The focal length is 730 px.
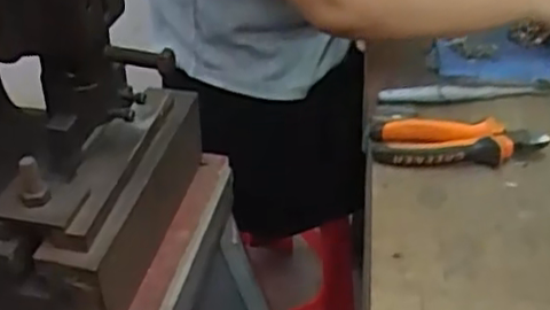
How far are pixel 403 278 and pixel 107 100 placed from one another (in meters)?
0.252

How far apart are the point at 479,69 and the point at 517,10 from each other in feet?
0.228

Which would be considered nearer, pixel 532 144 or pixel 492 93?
pixel 532 144

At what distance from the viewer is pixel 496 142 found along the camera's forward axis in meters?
0.635

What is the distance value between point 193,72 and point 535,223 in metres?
0.495

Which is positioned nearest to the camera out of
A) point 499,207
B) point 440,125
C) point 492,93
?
point 499,207

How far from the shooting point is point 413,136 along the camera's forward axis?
65.9 centimetres

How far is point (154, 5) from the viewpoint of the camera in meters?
0.893

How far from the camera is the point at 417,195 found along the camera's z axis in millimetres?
610

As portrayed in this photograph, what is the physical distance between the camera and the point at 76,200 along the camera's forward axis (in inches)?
20.20

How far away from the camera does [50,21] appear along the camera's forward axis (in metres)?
0.466

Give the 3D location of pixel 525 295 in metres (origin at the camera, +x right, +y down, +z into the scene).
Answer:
(0.177, 0.099, 0.522)

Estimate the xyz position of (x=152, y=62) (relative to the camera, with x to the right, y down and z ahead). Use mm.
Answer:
(-84, -63, 501)

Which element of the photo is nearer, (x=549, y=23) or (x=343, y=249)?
(x=549, y=23)

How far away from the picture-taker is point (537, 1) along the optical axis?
2.494ft

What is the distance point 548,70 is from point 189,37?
1.376ft

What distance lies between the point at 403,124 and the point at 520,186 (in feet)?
0.375

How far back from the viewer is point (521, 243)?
56.1cm

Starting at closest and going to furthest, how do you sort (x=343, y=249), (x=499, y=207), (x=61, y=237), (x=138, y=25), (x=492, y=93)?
(x=61, y=237)
(x=499, y=207)
(x=492, y=93)
(x=138, y=25)
(x=343, y=249)

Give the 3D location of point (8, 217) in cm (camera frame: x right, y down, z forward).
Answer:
(-18.4, 4.3, 50.0)

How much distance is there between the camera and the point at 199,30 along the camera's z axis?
892mm

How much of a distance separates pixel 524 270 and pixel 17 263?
362 millimetres
